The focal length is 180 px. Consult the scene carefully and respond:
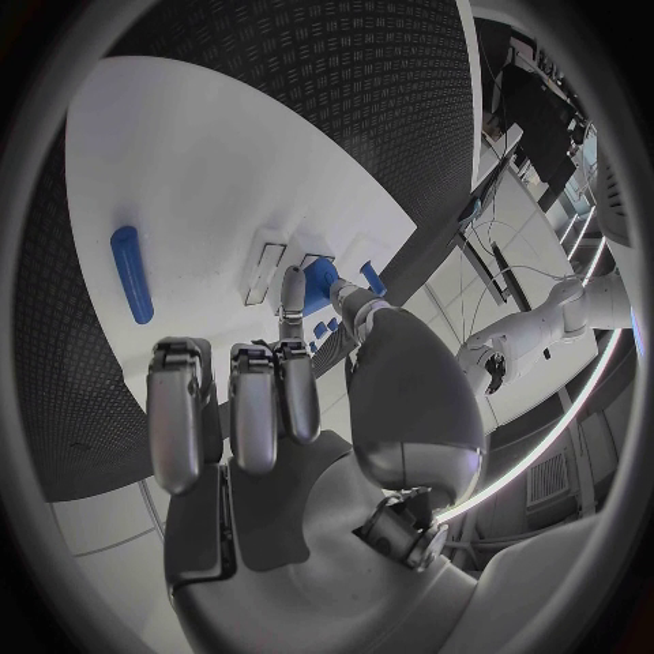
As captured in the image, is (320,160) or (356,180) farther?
(356,180)

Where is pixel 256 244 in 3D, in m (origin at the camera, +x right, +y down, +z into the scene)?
(-0.046, -0.047, 0.120)

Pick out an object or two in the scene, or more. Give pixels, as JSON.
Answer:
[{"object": "blue cylinder", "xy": [131, 273]}]

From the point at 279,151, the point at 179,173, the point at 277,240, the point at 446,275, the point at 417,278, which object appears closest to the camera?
the point at 179,173

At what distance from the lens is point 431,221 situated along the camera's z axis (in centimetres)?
32.4

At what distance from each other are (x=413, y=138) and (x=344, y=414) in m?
1.582

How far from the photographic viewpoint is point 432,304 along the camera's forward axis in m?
1.227

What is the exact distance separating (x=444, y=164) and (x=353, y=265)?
0.186 m

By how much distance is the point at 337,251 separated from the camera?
195 mm

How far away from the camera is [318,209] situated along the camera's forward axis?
0.451ft

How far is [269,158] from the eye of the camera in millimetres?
86

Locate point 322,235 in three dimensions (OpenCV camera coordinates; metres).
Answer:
(0.000, -0.068, 0.163)

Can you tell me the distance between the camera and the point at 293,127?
0.259ft

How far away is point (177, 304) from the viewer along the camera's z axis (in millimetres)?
112

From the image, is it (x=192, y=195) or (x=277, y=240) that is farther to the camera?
(x=277, y=240)

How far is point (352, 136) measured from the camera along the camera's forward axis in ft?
0.340

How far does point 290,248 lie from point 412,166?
15.8 centimetres

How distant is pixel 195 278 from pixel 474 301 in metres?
1.440
